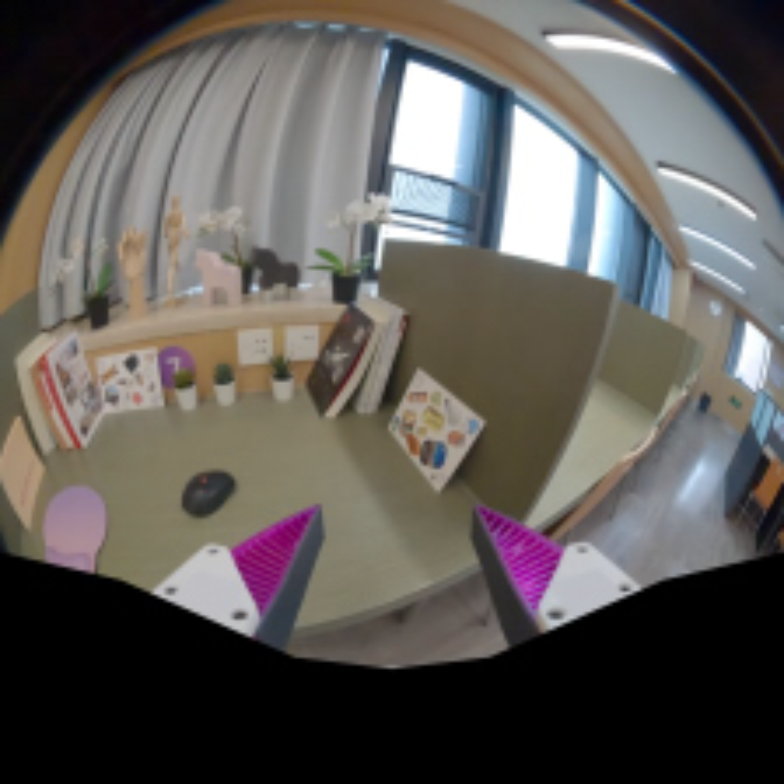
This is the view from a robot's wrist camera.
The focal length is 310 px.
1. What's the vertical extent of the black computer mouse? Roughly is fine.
I'd say 39 mm.
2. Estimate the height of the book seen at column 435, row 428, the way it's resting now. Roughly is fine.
Its top is 128 mm up.
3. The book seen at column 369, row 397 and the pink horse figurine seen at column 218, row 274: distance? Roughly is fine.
I'd say 499 mm.
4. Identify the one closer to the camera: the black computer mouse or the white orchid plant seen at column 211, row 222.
The black computer mouse is closer.
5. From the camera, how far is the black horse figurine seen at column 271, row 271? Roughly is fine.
Its depth is about 708 mm.
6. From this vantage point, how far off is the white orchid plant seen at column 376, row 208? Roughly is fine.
That's 617 mm.
